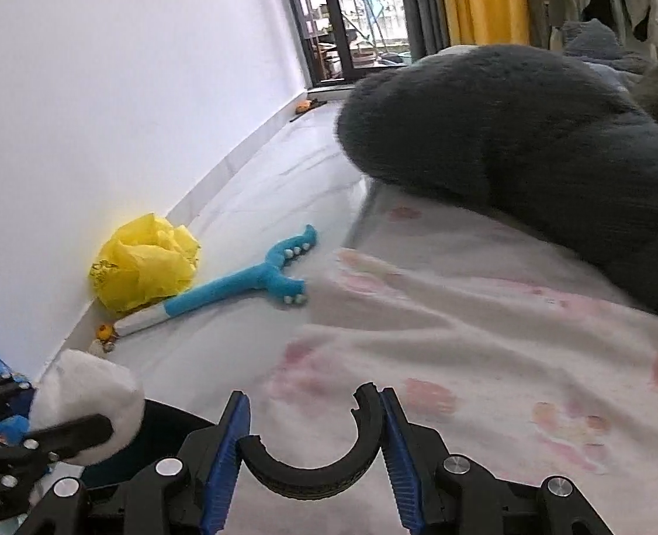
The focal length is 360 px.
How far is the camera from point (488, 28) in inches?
51.30

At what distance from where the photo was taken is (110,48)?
826 millimetres

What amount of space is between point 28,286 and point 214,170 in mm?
872

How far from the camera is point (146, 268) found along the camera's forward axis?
87.0cm

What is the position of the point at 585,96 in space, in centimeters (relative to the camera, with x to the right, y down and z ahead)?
(18.9, -13.2, 19.3)

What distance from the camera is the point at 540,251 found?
23.6 cm

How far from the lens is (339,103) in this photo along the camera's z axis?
1.975 meters

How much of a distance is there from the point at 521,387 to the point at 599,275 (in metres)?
0.127

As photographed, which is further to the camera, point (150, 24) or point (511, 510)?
point (150, 24)

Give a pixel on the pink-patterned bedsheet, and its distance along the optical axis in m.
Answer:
(518, 378), 0.164 m

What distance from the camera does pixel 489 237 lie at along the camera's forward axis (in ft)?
0.833

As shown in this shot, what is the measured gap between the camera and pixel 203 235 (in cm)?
118.7

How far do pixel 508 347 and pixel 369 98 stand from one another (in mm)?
209

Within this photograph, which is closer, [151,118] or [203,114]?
[151,118]

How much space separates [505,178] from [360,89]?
0.453ft

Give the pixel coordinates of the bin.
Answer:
(162,437)

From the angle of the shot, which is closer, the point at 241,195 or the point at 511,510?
the point at 511,510

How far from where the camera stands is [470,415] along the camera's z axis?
15.6 centimetres

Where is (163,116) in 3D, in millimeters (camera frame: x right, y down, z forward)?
(-573, -553, 1101)
